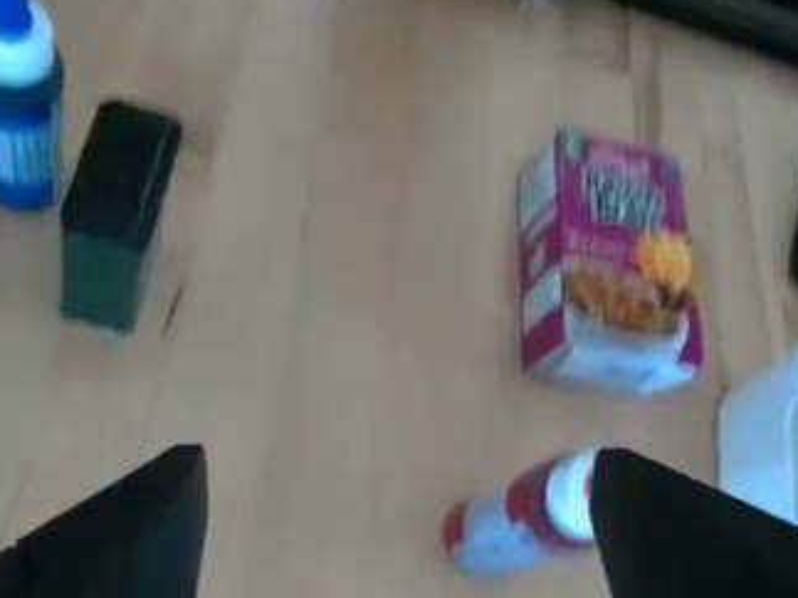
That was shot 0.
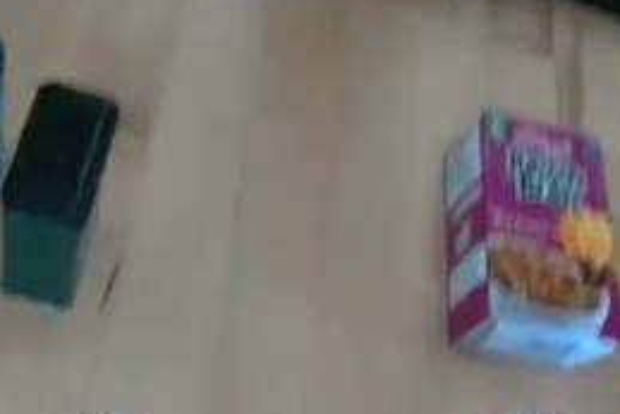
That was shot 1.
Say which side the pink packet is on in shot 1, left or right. right
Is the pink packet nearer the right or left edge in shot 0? right
